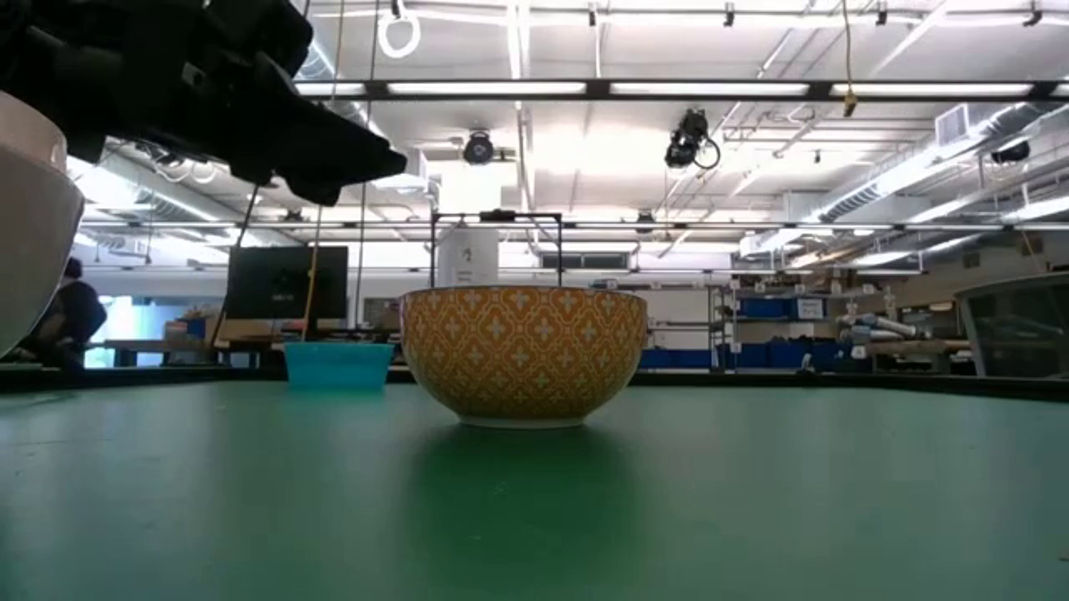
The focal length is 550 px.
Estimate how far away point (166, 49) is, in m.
0.244
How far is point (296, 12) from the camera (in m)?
0.339
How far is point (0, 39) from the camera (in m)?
0.322
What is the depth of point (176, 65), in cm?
24.7
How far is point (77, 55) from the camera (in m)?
0.321
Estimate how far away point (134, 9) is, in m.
0.324
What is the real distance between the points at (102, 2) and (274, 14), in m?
0.099
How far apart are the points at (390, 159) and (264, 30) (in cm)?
10.3
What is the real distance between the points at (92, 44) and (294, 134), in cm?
14.5
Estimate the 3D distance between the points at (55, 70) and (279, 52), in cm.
12.4
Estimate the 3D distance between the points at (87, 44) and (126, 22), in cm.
2.5
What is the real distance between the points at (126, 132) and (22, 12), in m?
0.086
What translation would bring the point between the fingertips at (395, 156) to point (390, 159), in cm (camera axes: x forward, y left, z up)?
1.5, 0.7, 0.2
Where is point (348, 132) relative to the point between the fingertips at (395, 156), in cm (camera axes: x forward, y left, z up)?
-2.2, 2.1, 0.7
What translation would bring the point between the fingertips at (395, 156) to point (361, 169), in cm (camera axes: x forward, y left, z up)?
1.8, 2.6, -0.4
